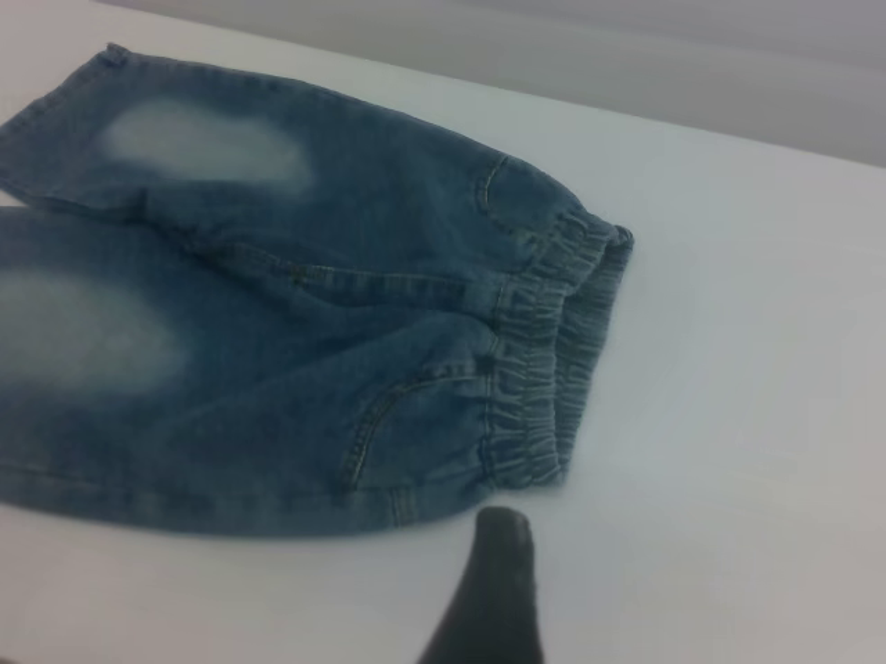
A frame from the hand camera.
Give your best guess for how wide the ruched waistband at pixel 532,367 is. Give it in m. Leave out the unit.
0.064
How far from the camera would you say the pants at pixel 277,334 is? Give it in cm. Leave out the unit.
53.9
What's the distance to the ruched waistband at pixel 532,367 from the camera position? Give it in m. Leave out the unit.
0.510
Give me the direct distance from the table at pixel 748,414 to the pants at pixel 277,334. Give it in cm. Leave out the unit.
29.9
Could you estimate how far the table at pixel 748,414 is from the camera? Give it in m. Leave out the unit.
0.524
